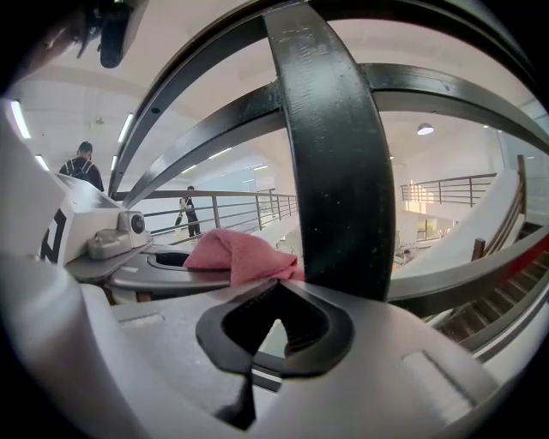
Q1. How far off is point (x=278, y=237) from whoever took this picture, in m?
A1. 3.24 meters.

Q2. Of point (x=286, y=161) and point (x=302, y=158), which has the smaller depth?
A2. Point (x=302, y=158).

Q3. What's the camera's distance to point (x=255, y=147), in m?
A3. 2.86 meters.

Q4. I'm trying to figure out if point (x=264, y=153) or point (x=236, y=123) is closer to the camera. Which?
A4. Point (x=236, y=123).

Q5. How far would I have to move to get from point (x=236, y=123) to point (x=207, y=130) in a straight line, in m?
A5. 0.04 meters.

